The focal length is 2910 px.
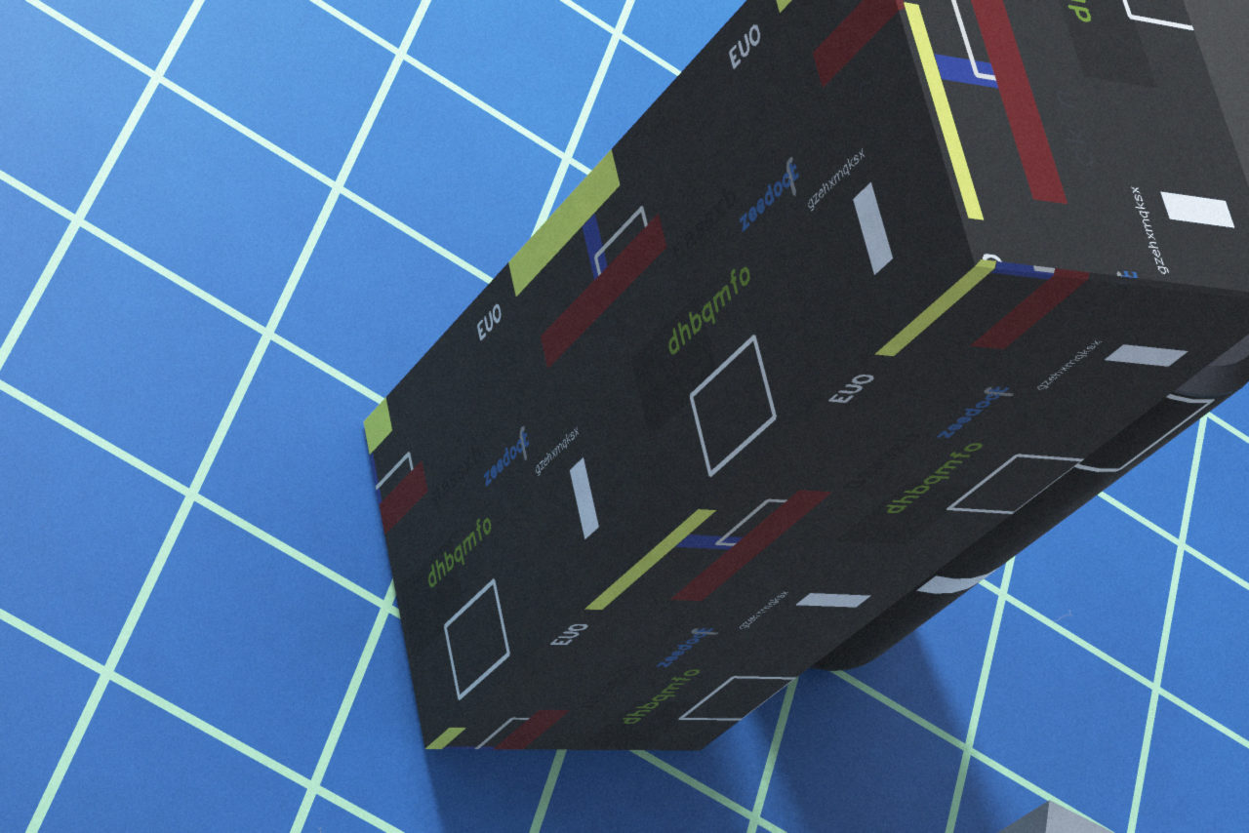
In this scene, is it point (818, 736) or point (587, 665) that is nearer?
point (587, 665)

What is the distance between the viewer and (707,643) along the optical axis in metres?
0.556

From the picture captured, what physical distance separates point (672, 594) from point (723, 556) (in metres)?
0.016

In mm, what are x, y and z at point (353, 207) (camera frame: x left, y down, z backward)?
(59, -46, -636)

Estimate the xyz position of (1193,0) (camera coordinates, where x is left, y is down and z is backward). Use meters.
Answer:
(-0.164, -0.120, -0.837)

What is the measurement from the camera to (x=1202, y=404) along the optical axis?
548 millimetres

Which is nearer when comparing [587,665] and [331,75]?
[587,665]

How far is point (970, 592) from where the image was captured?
67.4 centimetres

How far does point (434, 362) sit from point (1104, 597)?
0.198m

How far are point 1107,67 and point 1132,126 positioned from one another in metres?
0.011

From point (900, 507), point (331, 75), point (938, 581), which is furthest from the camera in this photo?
point (331, 75)

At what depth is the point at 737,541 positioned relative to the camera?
1.689 feet

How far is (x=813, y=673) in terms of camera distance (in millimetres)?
638

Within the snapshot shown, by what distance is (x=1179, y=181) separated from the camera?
1.554 ft

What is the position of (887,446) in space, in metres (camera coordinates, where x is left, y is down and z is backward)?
(-0.044, 0.005, -0.492)

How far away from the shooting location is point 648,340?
516 millimetres

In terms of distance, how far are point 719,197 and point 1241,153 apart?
352mm

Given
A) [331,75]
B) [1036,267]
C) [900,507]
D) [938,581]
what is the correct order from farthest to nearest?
[331,75] > [938,581] > [900,507] > [1036,267]

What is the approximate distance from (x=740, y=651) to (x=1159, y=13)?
0.150 m

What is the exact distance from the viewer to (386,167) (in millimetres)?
646

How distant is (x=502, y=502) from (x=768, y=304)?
92 millimetres

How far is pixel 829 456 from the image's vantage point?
0.491 metres
